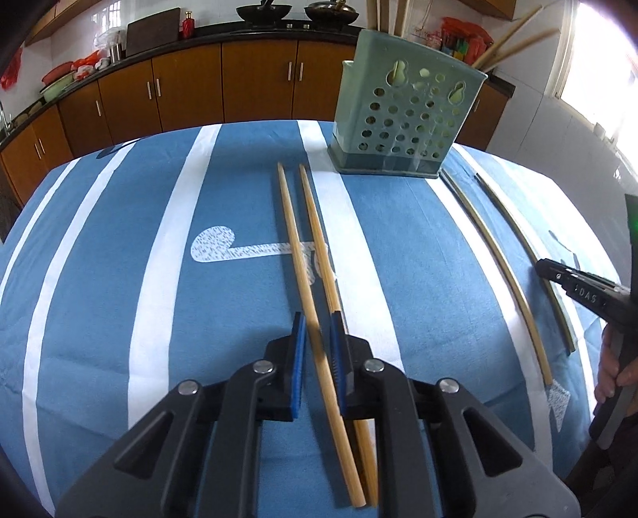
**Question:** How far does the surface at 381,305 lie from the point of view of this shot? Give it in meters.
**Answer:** About 0.153 m.

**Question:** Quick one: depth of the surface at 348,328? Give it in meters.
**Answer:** 0.141 m, roughly.

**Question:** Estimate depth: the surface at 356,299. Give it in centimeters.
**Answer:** It's roughly 15.4 cm from the lens.

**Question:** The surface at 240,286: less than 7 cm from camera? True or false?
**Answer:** false

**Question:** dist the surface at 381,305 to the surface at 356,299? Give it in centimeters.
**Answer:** roughly 1.7 cm

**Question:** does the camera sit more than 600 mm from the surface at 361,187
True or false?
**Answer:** false

